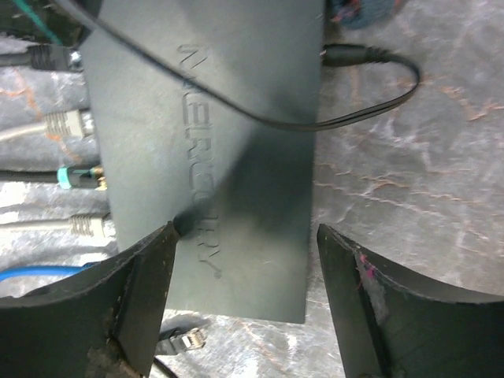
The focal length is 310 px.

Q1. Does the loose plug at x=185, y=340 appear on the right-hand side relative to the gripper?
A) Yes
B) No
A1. B)

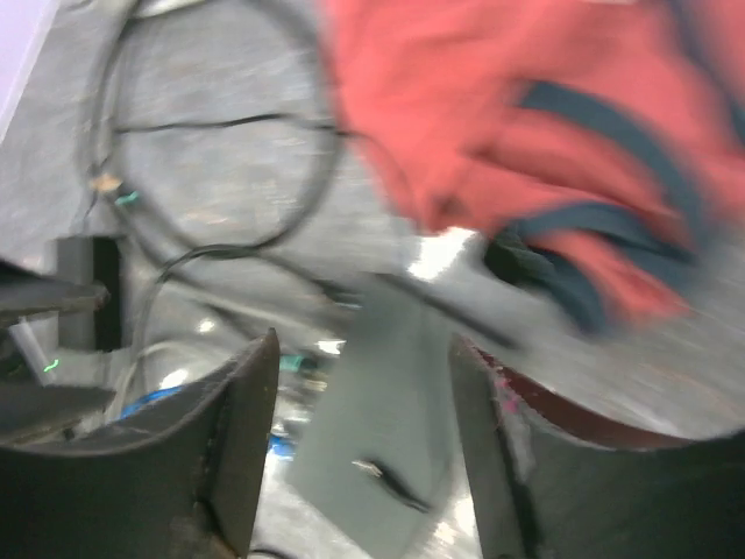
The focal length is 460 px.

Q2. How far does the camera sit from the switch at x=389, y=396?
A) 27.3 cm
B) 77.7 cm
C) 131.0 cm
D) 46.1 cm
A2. A)

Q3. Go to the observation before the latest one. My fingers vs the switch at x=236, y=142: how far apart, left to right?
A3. left 0.4 cm

